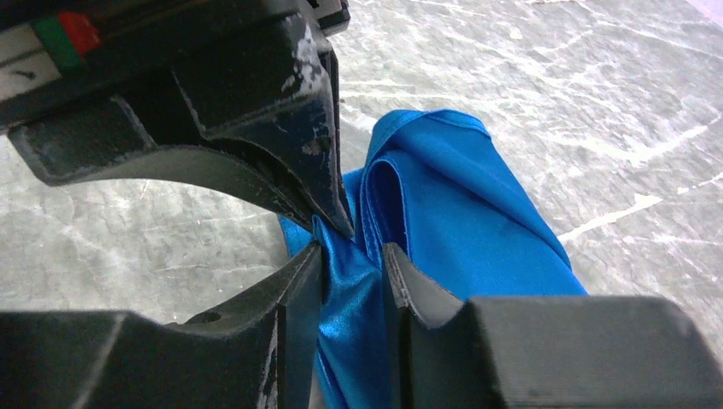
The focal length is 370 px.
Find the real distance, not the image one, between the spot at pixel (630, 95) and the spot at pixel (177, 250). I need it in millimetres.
356 millimetres

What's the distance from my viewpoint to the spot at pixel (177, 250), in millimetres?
177 millimetres

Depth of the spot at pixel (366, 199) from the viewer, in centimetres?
17.6 centimetres

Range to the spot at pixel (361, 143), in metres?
0.232 metres

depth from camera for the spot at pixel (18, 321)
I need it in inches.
1.3 inches

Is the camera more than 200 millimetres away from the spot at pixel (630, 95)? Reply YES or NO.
YES

